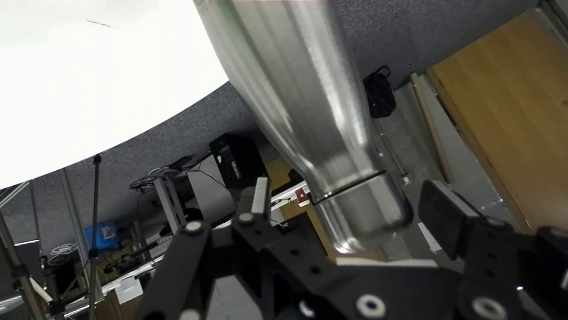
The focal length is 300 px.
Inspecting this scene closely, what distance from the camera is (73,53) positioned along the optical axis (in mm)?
285

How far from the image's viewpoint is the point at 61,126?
37.8 cm

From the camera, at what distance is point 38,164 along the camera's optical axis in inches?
17.03

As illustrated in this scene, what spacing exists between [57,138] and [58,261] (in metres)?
4.618

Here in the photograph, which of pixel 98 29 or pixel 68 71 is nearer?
pixel 98 29

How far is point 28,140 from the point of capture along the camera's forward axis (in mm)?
375

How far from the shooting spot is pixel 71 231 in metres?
3.246

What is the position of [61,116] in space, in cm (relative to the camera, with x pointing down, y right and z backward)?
(-5.1, -25.7, -35.7)

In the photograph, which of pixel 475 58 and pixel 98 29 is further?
pixel 475 58

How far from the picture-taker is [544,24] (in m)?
2.869

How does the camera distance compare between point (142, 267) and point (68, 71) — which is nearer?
point (68, 71)

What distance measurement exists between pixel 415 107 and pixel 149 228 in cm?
386.9

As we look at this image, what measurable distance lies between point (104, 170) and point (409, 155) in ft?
8.992

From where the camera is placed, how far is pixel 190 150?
2622 millimetres

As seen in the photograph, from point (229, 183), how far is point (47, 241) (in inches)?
86.80

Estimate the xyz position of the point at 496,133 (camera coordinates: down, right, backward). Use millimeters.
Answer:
(-264, 2163, -3032)

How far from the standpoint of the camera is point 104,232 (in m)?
3.439

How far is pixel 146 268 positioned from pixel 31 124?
3.239 meters

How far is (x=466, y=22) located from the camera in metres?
2.556

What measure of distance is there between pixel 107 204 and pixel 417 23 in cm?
315.2

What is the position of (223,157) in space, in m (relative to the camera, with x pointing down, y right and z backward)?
(-0.021, -0.475, -2.576)

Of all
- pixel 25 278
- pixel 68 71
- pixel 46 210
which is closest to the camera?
pixel 68 71

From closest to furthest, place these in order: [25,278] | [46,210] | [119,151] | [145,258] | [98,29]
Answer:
1. [98,29]
2. [25,278]
3. [119,151]
4. [46,210]
5. [145,258]
